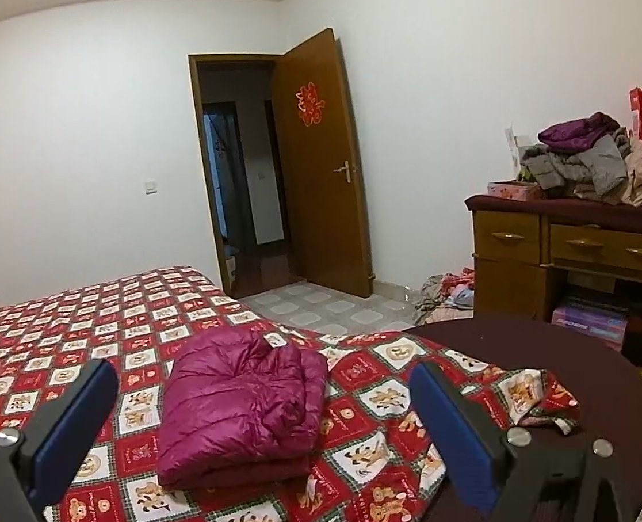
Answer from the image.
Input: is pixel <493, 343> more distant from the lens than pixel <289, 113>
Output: nope
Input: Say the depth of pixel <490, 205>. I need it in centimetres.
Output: That's 109.6 centimetres.
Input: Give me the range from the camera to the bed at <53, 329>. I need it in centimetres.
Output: Approximately 87.4 centimetres.
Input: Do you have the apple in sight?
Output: nope
